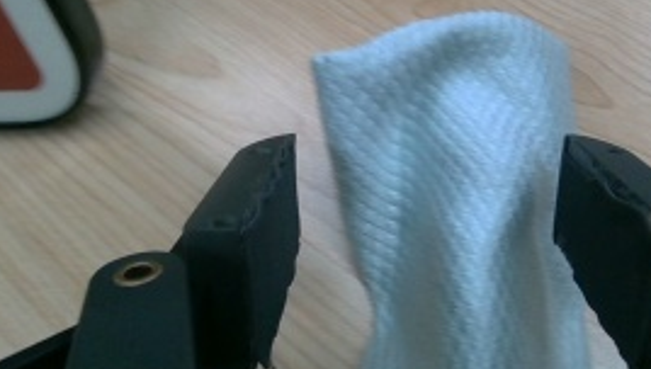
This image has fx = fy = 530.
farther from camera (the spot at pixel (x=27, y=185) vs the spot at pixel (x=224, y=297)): The spot at pixel (x=27, y=185)
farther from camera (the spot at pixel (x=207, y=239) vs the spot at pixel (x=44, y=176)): The spot at pixel (x=44, y=176)
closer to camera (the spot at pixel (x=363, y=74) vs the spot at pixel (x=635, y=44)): The spot at pixel (x=363, y=74)
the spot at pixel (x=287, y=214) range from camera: 9 centimetres
